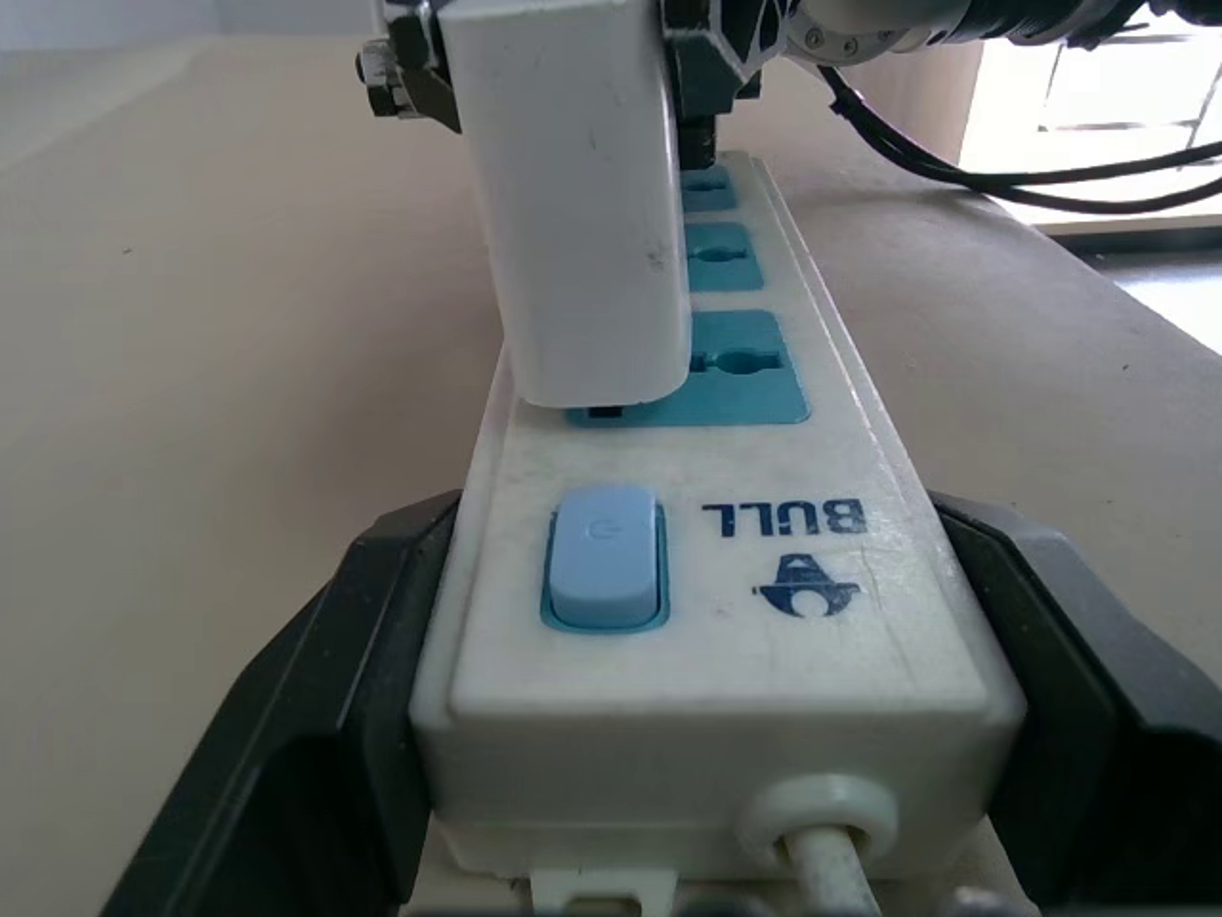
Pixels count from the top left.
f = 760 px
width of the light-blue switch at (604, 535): 0.4 inches
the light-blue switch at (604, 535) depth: 3.1 inches
